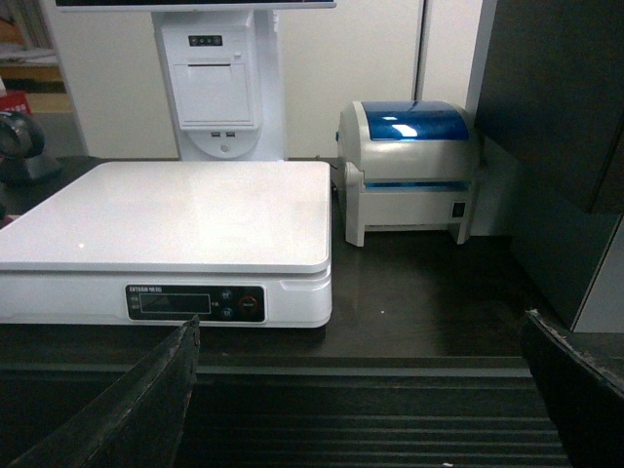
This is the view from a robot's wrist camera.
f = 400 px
finger-to-white-and-blue printer at x=409, y=167 gap - 17 inches
